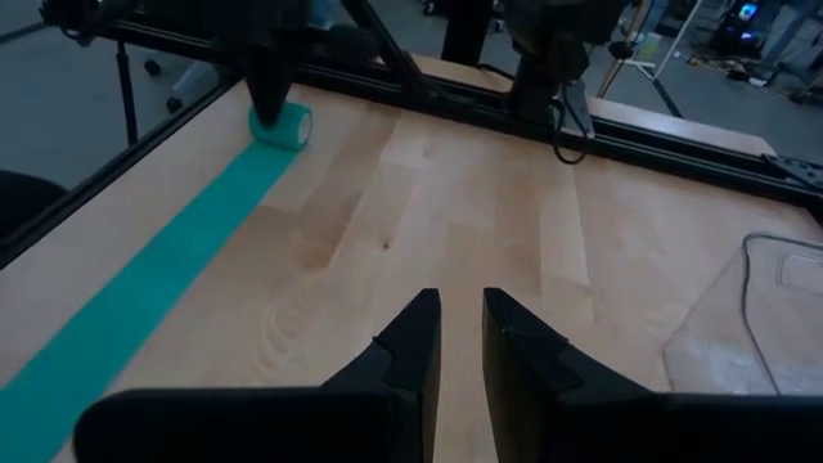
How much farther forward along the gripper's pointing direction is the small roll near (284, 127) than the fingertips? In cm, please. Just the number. 33.1
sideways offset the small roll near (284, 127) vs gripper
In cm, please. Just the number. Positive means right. -14.1
